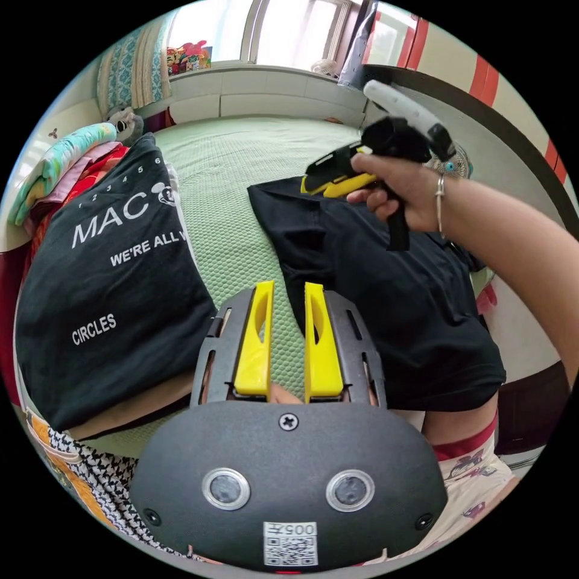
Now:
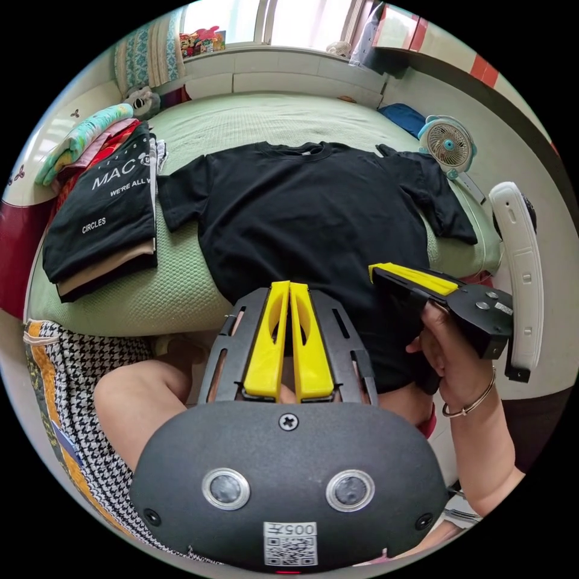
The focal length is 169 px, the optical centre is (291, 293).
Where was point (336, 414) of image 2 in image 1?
on the gripper
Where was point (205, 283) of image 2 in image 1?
hidden
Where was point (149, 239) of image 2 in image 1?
hidden
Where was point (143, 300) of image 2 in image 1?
hidden
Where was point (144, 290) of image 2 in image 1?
hidden
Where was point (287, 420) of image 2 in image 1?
on the gripper
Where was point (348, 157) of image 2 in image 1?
hidden
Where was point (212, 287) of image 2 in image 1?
hidden
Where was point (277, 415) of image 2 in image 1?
on the gripper
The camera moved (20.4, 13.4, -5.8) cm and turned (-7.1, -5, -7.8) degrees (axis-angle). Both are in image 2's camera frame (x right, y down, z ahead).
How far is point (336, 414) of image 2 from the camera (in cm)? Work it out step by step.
Match in image 1: it moves with the camera, so can't triangulate
Depth by eye ≈ 4.9 cm
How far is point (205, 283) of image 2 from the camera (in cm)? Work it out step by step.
Match in image 1: hidden, so can't triangulate
Depth by eye ≈ 28.7 cm
